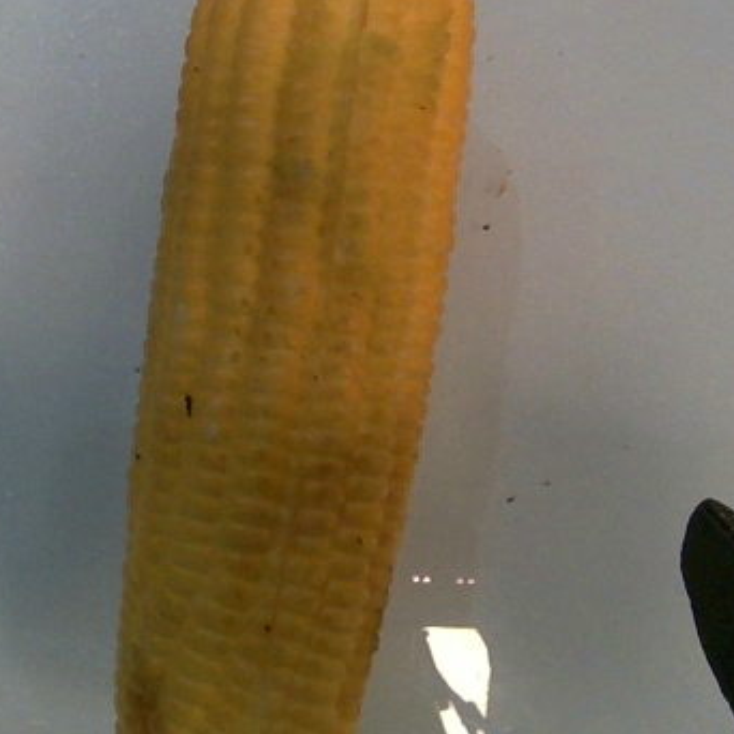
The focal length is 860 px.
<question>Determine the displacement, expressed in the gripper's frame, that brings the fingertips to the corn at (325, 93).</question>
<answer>0.2 cm right / 3.7 cm up / 5.3 cm forward</answer>
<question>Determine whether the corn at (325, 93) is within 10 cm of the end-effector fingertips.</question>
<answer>Yes</answer>
